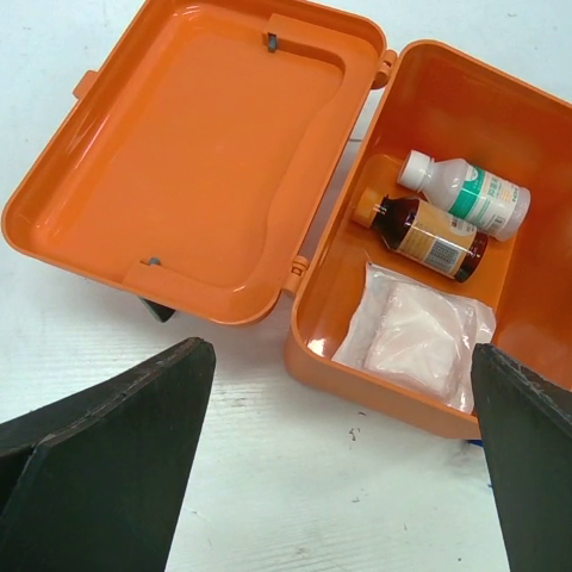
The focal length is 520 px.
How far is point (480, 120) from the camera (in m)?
0.369
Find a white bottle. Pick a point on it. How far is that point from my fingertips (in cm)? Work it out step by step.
Where the fingertips would meet: pixel (339, 351), depth: about 14.9 cm
White bottle: pixel (462, 190), depth: about 39.0 cm
Forward = object depth - fingertip depth = 39.0 - 14.9 = 24.1 cm
Right of the fingertips: about 8.5 cm
Down from the fingertips: about -9.5 cm
Total distance = sqrt(forward^2 + right^2 + down^2) = sqrt(24.1^2 + 8.5^2 + (-9.5)^2) = 27.3 cm
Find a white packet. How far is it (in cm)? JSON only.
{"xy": [417, 327], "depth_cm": 37.8}
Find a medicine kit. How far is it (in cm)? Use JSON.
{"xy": [165, 201], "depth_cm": 30.2}
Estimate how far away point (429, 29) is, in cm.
48.4
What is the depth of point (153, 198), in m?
0.303
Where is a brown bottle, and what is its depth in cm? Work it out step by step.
Location: (428, 235)
Opposite edges: (360, 201), (479, 261)
Apparent size = sqrt((479 - 360)^2 + (261 - 201)^2) = 133 px
True size: about 9.8 cm
Depth = focal length * true size / apparent size = 520 * 9.8 / 133 = 38.3 cm
